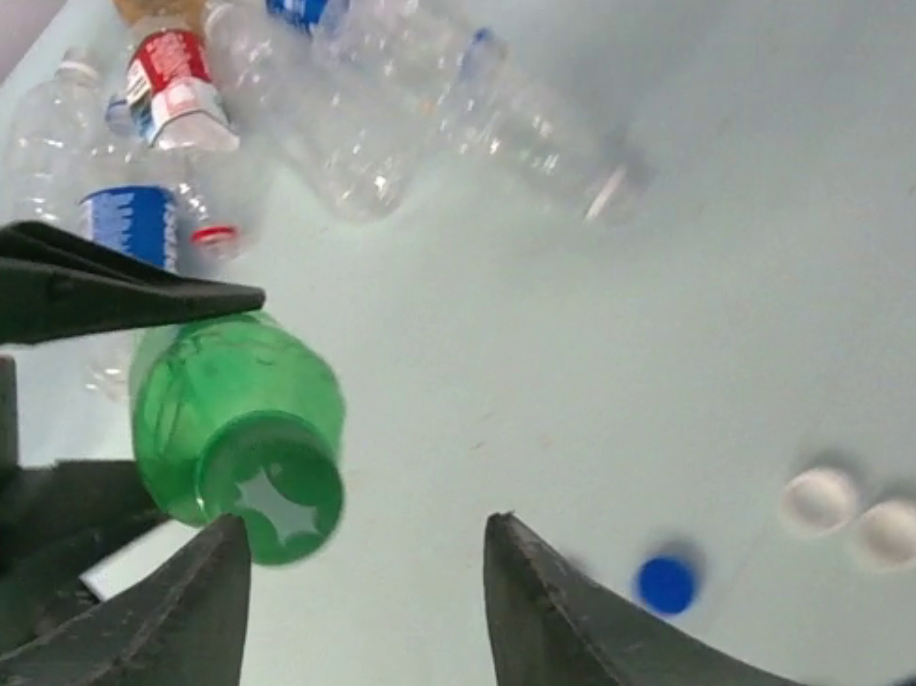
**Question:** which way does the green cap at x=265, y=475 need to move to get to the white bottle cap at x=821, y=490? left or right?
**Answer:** Right.

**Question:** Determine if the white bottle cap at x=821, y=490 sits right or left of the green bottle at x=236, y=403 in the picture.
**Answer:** Right.

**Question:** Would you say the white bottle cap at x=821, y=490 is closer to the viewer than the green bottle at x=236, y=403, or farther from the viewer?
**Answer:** Farther.

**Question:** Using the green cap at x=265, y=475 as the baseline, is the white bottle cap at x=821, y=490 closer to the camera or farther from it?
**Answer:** Farther.

